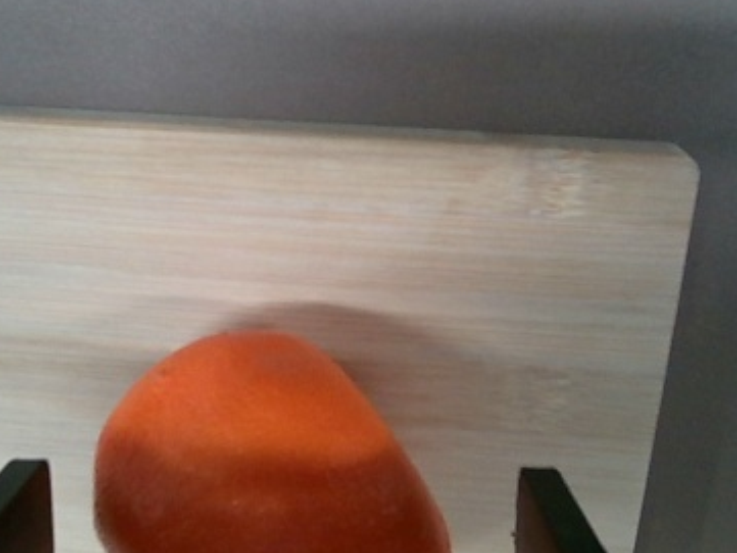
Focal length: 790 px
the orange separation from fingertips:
1.2 inches
